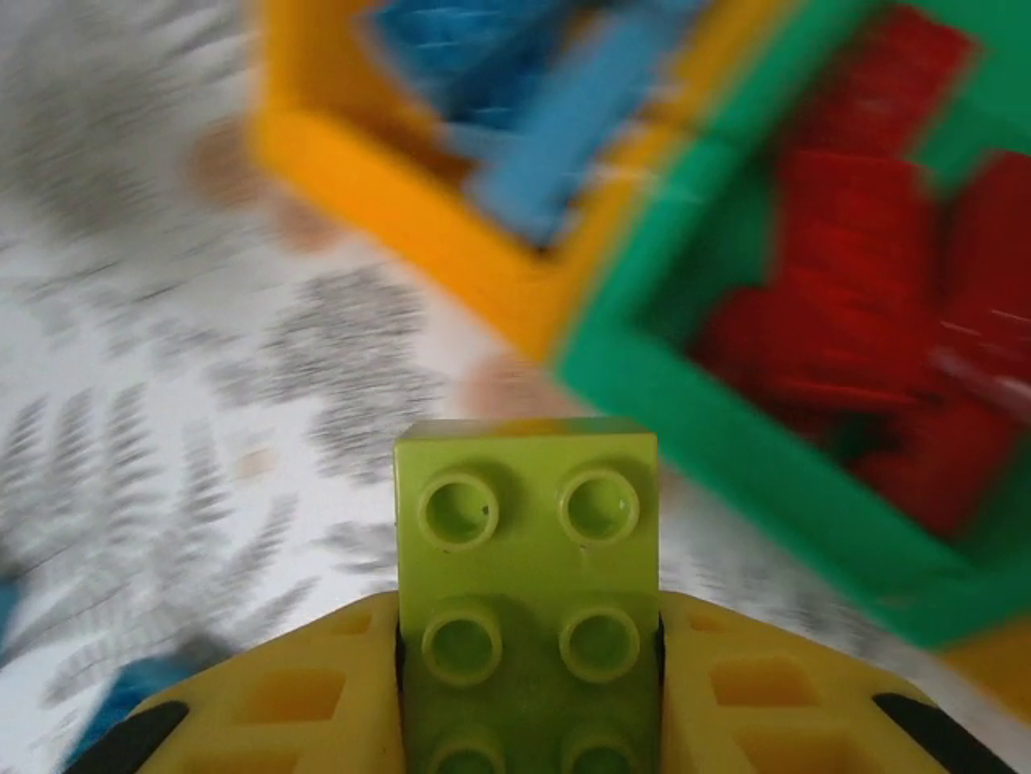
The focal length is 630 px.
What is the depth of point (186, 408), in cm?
22.0
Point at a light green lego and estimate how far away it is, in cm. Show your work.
Pixel: (527, 520)
Edges: (400, 599), (657, 596)
Size in the image = √((657 − 400)² + (599 − 596)²) = 257 px
Physical size ≈ 3.1 cm
Distance from the camera = focal length × physical size ÷ size in the image = 630 × 3.1 ÷ 257 = 7.6 cm
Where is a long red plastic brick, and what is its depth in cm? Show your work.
Pixel: (890, 89)
Edges: (843, 64), (927, 125)
Size in the image = √((927 − 843)² + (125 − 64)²) = 104 px
Physical size ≈ 3.2 cm
Distance from the camera = focal length × physical size ÷ size in the image = 630 × 3.2 ÷ 104 = 19.4 cm
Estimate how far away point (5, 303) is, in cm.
23.5
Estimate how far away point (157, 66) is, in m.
0.252
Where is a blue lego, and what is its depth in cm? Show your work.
Pixel: (524, 186)
Edges: (547, 77), (619, 124)
Size in the image = √((619 − 547)² + (124 − 77)²) = 86 px
Physical size ≈ 2.3 cm
Distance from the camera = focal length × physical size ÷ size in the image = 630 × 2.3 ÷ 86 = 16.8 cm
